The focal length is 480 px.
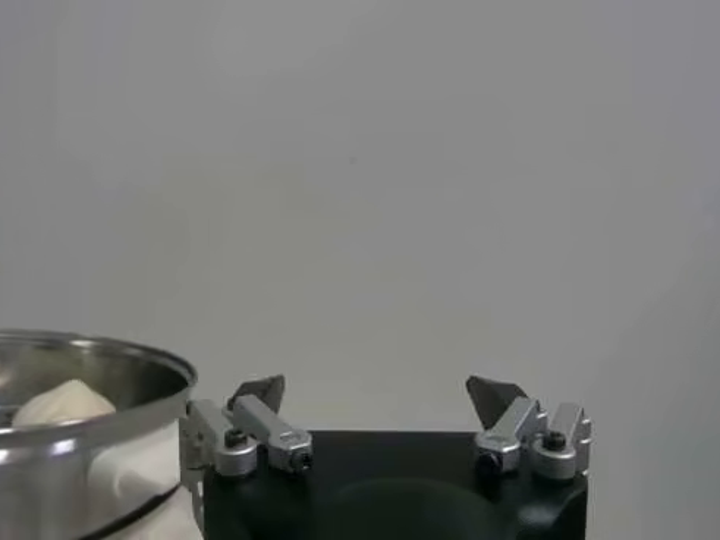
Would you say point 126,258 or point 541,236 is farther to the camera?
point 126,258

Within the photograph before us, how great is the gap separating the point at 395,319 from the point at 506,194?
0.196 metres

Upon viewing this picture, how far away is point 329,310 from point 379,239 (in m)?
0.109

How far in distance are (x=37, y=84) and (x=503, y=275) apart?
30.68 inches

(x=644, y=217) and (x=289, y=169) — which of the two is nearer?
(x=644, y=217)

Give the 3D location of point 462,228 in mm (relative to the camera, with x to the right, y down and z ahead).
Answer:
(121, -49, 569)

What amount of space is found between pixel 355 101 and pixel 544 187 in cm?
25.8

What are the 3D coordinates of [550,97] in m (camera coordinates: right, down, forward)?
(0.217, -0.196, 0.548)

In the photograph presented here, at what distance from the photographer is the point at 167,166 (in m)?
0.688

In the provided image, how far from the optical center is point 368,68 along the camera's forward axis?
0.618 meters

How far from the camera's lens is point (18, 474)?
0.231 meters

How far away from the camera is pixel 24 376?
457 millimetres

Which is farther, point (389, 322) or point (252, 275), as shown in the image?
point (252, 275)

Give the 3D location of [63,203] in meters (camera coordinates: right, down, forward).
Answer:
(-0.460, -0.103, 0.736)

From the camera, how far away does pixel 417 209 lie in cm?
58.7

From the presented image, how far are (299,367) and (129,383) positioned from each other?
0.717 feet

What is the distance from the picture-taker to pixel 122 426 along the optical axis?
276 millimetres

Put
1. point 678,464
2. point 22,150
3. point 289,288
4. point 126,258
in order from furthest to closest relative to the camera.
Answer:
point 22,150 > point 126,258 > point 289,288 > point 678,464

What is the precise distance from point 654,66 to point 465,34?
0.693 feet

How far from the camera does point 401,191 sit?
59.4cm

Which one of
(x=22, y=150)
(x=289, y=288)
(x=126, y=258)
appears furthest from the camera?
(x=22, y=150)

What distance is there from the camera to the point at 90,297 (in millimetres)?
714

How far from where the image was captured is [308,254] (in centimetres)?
62.3
